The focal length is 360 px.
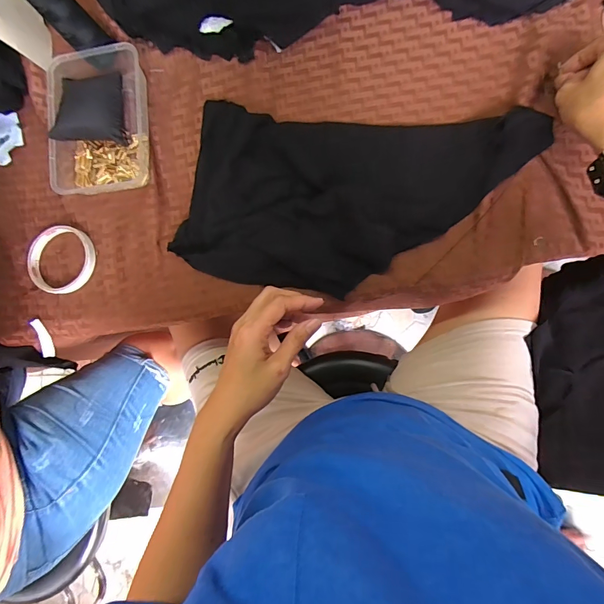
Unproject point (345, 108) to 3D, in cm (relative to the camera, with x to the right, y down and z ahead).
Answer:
(5.4, -23.8, 44.3)

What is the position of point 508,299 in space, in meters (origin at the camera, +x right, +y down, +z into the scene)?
(0.294, -0.004, 0.514)

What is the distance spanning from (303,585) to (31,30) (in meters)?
0.669

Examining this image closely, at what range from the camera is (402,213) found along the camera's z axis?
0.417 metres

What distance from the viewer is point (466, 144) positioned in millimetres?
408

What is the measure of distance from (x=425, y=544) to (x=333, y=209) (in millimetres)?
313

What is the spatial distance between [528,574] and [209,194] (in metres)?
0.439

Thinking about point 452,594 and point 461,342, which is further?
point 461,342

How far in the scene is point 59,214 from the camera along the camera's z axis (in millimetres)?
466

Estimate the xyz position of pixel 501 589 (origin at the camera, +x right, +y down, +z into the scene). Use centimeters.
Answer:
(11.2, 16.1, 20.2)

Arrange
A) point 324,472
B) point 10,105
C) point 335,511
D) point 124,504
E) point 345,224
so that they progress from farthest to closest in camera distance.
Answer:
point 124,504
point 10,105
point 345,224
point 324,472
point 335,511

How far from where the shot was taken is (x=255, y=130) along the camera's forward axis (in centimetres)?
44.4

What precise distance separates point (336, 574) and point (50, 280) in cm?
45.4

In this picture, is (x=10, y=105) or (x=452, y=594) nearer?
(x=452, y=594)

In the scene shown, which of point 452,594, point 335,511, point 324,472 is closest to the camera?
point 452,594

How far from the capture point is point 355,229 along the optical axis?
1.334 ft

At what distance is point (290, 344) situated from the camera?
35.3cm

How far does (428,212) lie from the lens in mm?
419

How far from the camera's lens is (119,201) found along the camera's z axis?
0.453 meters

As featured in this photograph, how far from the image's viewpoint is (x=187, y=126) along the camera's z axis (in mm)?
469

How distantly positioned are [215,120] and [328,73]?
153 millimetres

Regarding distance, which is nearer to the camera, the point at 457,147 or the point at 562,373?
the point at 457,147

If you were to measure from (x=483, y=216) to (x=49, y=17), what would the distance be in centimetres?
53.0
